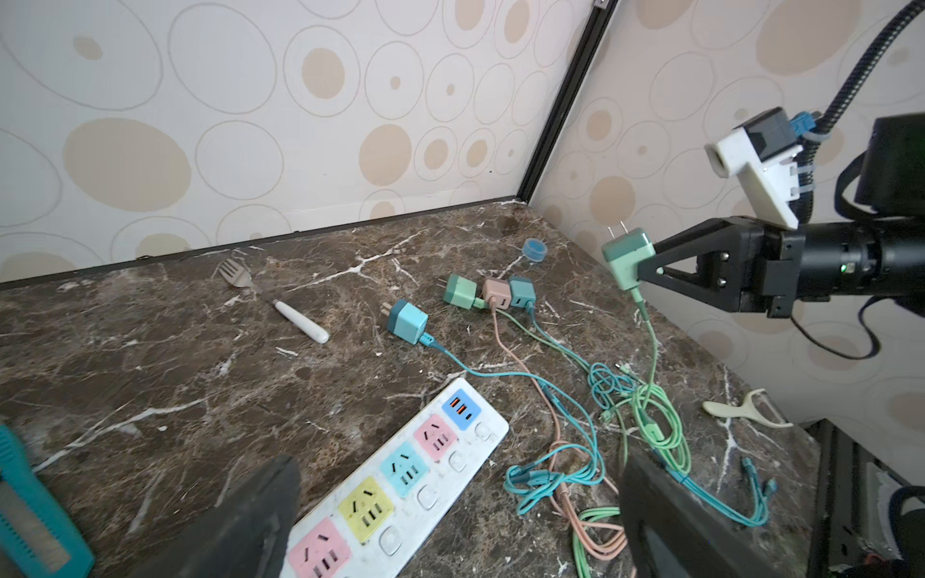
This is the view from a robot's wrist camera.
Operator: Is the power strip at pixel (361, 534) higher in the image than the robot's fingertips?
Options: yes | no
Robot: no
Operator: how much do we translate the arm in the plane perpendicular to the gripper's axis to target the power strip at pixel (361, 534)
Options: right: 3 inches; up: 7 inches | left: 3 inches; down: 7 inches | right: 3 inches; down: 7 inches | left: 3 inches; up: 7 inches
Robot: left: 3 inches; down: 7 inches
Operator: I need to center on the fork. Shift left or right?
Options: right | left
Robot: left
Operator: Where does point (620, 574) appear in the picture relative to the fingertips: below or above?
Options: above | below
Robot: below
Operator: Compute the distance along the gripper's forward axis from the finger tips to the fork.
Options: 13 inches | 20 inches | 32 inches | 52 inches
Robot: 13 inches
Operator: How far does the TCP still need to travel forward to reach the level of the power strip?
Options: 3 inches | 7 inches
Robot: 3 inches
